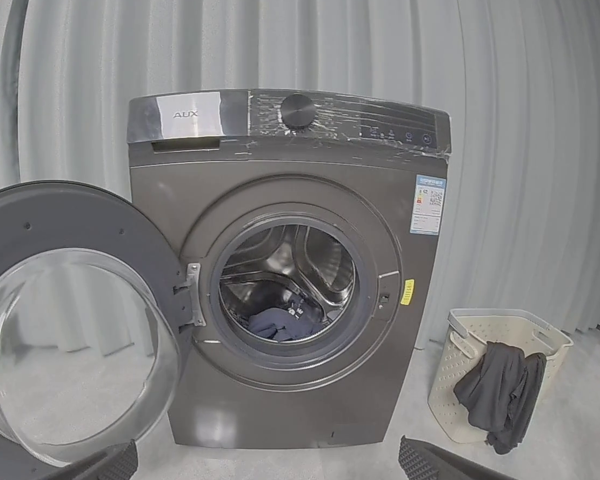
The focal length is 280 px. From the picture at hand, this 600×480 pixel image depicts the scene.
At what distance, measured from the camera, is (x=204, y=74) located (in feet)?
3.06

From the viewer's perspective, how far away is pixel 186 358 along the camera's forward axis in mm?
472

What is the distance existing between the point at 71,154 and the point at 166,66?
1.527 ft

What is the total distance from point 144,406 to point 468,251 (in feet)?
4.35

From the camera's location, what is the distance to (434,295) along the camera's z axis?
117.1cm

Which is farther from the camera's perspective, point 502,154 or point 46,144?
point 502,154

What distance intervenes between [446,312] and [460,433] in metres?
0.64

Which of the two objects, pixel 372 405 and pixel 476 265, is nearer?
pixel 372 405

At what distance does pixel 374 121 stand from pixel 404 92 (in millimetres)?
667

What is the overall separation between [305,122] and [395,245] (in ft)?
0.93

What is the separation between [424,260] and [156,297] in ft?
1.70

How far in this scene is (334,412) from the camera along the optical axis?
2.028 ft

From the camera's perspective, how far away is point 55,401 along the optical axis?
2.140 feet

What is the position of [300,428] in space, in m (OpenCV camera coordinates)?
(0.014, 0.479, 0.617)

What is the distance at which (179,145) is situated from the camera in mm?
465

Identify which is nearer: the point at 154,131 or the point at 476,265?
the point at 154,131

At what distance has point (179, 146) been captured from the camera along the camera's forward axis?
0.47 metres

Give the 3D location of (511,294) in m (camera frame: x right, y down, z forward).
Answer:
(1.121, 0.229, 1.292)

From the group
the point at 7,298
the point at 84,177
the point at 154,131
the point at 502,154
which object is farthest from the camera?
the point at 502,154

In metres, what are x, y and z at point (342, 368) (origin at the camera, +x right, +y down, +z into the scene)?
(0.104, 0.290, 0.598)

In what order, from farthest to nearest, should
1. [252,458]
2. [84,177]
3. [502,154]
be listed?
[502,154]
[84,177]
[252,458]

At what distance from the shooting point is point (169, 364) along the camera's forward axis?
367 millimetres

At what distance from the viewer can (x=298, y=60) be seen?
3.003 feet
